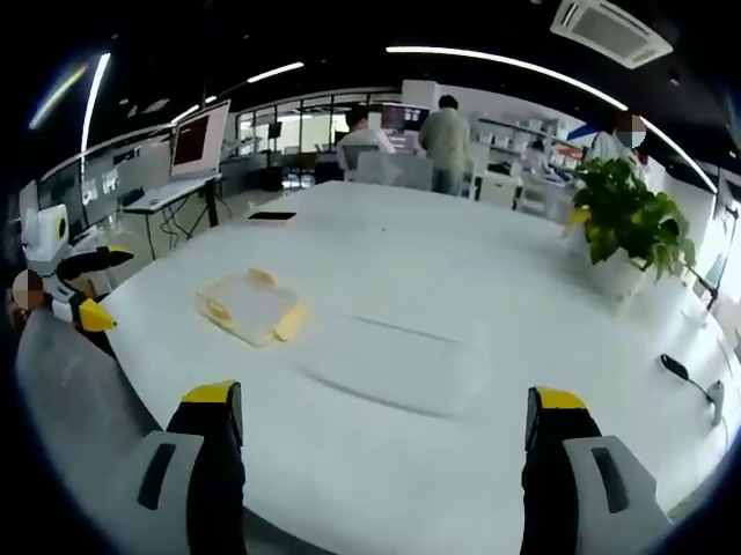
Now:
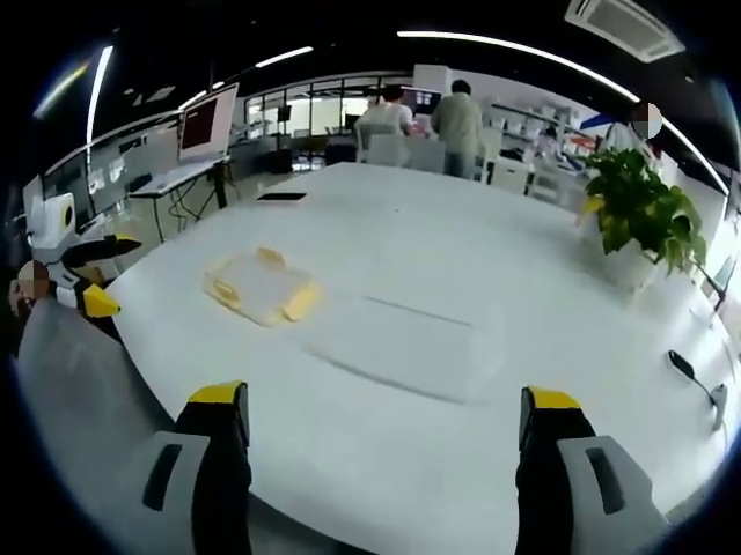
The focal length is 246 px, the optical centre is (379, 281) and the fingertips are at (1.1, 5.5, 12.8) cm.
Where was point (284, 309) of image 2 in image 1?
[275, 329]
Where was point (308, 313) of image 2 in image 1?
[297, 334]
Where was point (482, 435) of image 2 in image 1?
[471, 448]
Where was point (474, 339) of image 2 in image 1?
[462, 356]
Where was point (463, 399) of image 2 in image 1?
[451, 415]
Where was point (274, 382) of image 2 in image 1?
[267, 401]
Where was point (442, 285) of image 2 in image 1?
[430, 303]
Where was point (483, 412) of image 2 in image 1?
[471, 427]
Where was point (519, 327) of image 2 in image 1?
[506, 342]
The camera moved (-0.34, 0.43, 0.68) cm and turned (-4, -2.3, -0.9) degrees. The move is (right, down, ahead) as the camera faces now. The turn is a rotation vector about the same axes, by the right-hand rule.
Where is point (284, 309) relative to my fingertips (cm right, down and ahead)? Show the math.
Match in image 1: (275, 329)
Lens distortion: small
With the camera's turn undone = (275, 329) rotated by (4, 2.3, 0.9) degrees = (287, 309)
Shift in x = 287 - 284 = 3 px, too small to triangulate
Estimated depth ≈ 28.7 cm
Right of the camera ≈ -11.8 cm
Down from the camera ≈ 3.4 cm
From the fingertips = (right, down, depth) - fingertips = (-11.8, 3.4, 28.7) - (1.1, 5.5, 12.8) = (-12.9, -2.1, 15.9) cm
Between the fingers? no
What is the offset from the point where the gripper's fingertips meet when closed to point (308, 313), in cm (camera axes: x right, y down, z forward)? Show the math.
Match in image 1: (297, 334)
Lens distortion: small
With the camera's turn undone = (297, 334) rotated by (4, 2.3, 0.9) degrees = (308, 315)
Shift in y = 315 - 313 = 2 px, too small to triangulate
Estimated depth ≈ 29.3 cm
Right of the camera ≈ -8.8 cm
Down from the camera ≈ 4.0 cm
From the fingertips = (right, down, depth) - fingertips = (-8.8, 4.0, 29.3) - (1.1, 5.5, 12.8) = (-9.9, -1.5, 16.5) cm
Between the fingers? no
